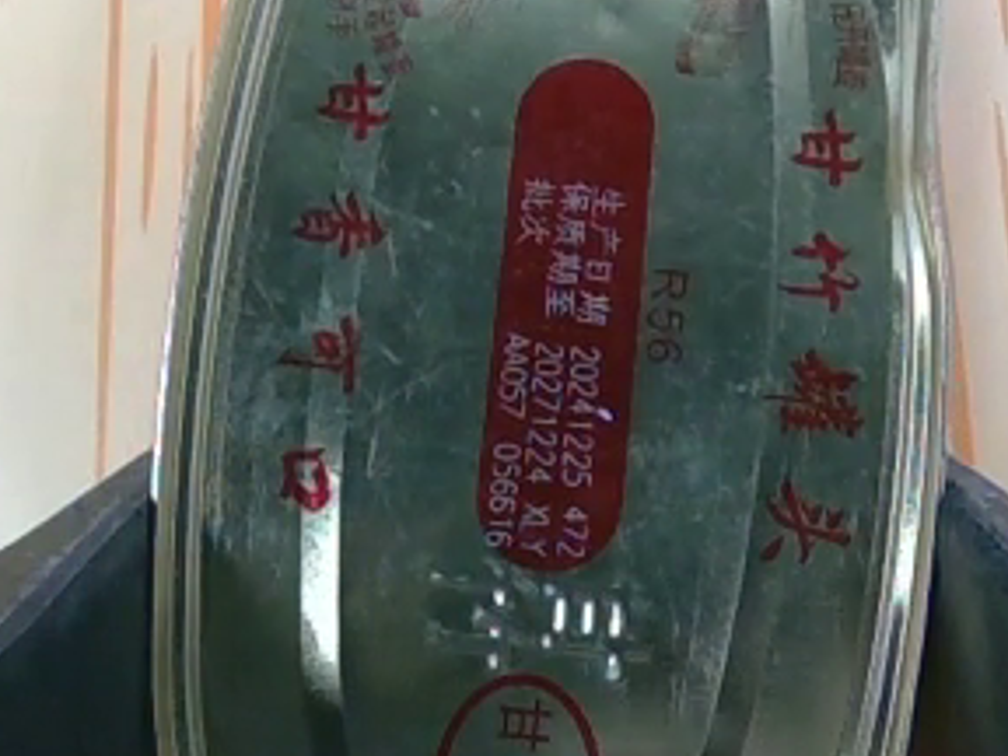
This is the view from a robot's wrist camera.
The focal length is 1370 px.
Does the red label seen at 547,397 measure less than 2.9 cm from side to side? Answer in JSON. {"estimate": true}
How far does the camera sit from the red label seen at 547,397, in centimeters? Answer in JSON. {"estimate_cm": 11.5}
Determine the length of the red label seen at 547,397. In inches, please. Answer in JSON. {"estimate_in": 1.7}
